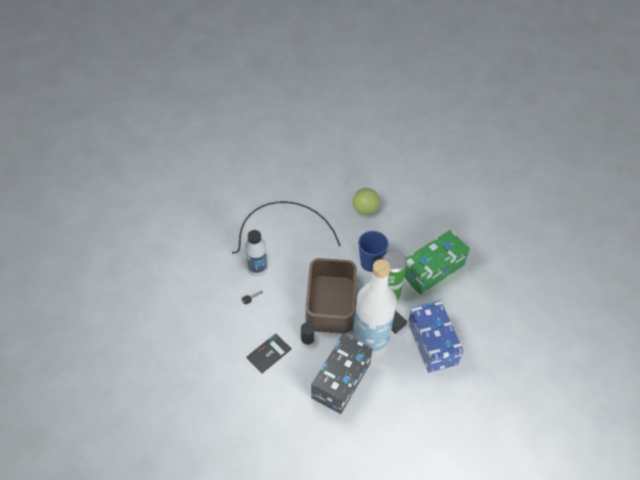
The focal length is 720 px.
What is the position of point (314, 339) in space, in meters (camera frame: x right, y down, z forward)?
(-0.012, 0.214, 1.545)

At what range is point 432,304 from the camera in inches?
59.94

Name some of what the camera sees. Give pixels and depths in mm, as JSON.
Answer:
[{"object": "cup", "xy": [372, 246], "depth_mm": 1651}, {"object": "cylinder", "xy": [307, 333], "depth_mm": 1503}]

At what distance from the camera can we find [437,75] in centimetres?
204.3

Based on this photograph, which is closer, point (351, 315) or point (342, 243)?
point (351, 315)

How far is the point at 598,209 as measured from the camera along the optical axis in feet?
5.793

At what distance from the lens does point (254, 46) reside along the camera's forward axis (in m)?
2.106

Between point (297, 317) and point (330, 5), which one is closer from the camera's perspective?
point (297, 317)

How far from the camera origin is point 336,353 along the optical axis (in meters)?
1.450

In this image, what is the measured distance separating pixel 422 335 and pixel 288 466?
37.6cm

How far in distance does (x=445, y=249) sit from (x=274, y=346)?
1.430 ft

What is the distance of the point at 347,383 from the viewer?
1412 mm

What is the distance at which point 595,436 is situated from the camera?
1428mm

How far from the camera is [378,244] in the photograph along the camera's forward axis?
5.378 ft

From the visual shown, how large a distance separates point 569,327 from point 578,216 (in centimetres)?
31.9

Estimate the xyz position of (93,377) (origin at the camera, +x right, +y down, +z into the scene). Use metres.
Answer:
(-0.470, 0.285, 1.489)

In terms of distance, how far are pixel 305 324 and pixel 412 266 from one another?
10.63 inches

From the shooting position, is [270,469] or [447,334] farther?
[447,334]
